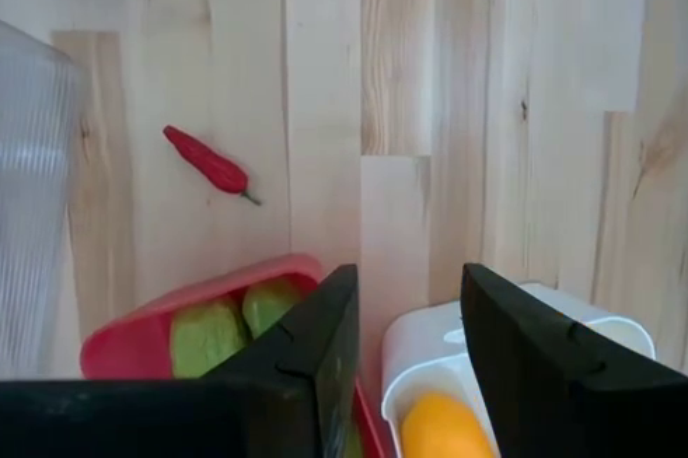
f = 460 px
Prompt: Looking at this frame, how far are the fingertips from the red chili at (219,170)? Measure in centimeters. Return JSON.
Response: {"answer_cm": 19.7}

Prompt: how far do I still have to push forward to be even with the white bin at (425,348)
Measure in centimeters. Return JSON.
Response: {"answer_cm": 9.9}

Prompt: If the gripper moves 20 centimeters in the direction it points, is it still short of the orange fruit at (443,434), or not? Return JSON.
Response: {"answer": false}

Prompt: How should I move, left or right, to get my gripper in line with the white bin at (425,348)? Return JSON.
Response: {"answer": "right"}

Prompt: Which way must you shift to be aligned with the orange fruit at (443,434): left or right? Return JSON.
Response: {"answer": "right"}

